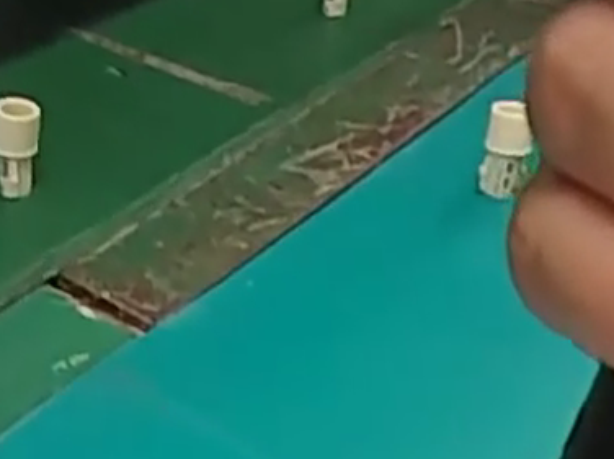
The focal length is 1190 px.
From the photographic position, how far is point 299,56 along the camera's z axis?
751mm

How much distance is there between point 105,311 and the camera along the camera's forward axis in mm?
435

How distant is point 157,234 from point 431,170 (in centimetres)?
14.0

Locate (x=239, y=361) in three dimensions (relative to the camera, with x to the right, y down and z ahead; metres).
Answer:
(-0.024, 0.047, 0.421)

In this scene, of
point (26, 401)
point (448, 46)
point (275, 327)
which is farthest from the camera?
point (448, 46)

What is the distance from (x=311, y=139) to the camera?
549 mm

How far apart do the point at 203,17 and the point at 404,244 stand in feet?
0.94

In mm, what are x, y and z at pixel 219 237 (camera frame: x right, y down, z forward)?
(-35, 3, 478)

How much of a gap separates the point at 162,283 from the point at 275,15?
12.53 inches

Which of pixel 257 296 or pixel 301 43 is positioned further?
pixel 301 43

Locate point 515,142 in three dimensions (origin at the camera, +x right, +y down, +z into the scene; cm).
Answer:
(9.0, -3.8, 52.6)

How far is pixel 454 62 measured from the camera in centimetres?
63.9

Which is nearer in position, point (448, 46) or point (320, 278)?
point (320, 278)

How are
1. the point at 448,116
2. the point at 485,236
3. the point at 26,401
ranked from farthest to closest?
the point at 448,116 > the point at 485,236 > the point at 26,401

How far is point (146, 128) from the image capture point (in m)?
0.59

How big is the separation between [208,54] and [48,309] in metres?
0.35

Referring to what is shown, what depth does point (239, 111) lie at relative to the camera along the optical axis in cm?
59.8

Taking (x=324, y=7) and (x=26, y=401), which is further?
(x=324, y=7)

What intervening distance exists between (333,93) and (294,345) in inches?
7.35

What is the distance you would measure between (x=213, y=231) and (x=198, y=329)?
68mm

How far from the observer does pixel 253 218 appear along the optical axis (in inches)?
19.48

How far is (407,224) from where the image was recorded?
51.3cm

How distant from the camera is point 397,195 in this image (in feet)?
1.74
